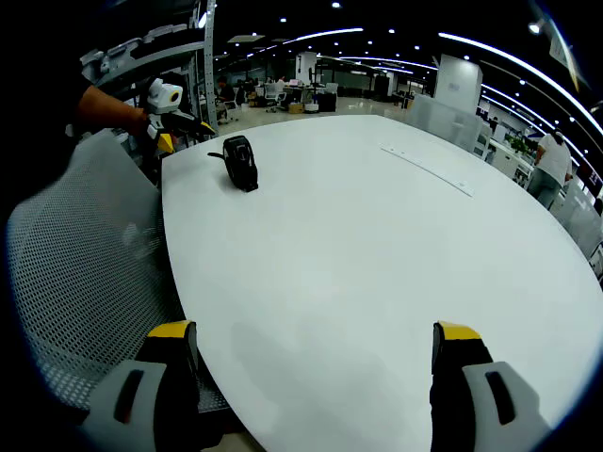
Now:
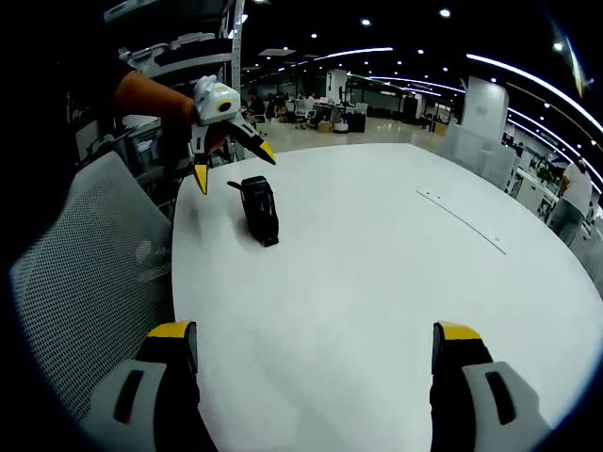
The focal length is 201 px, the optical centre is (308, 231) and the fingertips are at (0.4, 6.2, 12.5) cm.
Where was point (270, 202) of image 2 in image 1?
[250, 154]
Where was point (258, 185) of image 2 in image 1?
[239, 141]
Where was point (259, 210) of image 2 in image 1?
[240, 160]
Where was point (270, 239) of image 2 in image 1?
[251, 185]
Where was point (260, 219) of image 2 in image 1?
[241, 170]
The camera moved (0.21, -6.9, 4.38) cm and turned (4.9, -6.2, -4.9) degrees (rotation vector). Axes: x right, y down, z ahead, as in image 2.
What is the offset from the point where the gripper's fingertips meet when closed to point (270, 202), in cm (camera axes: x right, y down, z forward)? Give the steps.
Same point in image 1: (250, 154)
Lens distortion: too large to triangulate
Depth ≈ 29.8 cm
Right of the camera = (x − centre x) × depth / focal length = (270 − 308) × 29.8 / 201 = -5.6 cm
Down from the camera = (y − centre y) × depth / focal length = (202 − 231) × 29.8 / 201 = -4.3 cm
Offset = (right, down, depth) − fingertips = (-5.6, -4.3, 29.8) − (0.4, 6.2, 12.5) = (-6.0, -10.5, 17.3) cm
Would closing now pinch that exact spot? no
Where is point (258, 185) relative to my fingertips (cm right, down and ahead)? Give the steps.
Same point in image 1: (239, 141)
Lens distortion: too large to triangulate
Depth ≈ 29.3 cm
Right of the camera ≈ -7.6 cm
Down from the camera ≈ -7.0 cm
Offset = (right, down, depth) − fingertips = (-7.6, -7.0, 29.3) − (0.4, 6.2, 12.5) = (-8.0, -13.2, 16.8) cm
Would closing now pinch that exact spot? no
